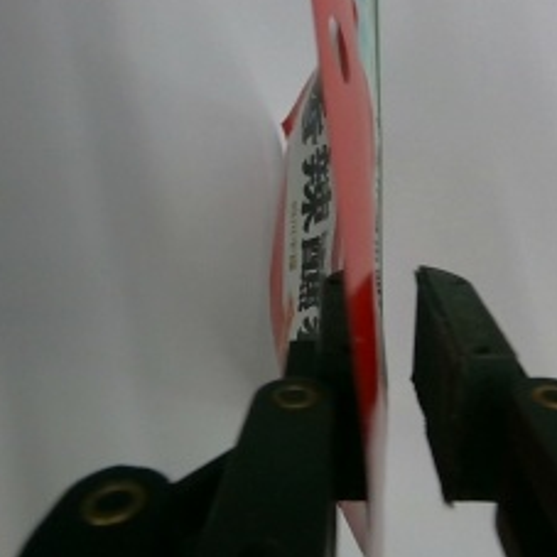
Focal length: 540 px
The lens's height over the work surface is 10.8 inches.
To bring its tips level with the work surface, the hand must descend 6.6 inches.
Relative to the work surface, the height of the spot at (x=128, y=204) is 0.0 inches.
